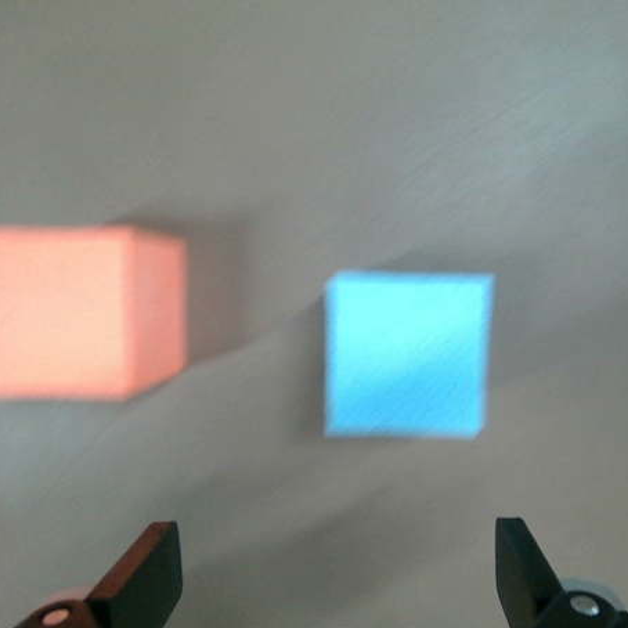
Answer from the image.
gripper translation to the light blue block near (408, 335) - right by 24 millimetres / up by 55 millimetres / forward by 40 millimetres
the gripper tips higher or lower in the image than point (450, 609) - higher
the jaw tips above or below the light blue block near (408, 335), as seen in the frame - below
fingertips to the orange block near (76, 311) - left by 101 millimetres / up by 63 millimetres / forward by 45 millimetres
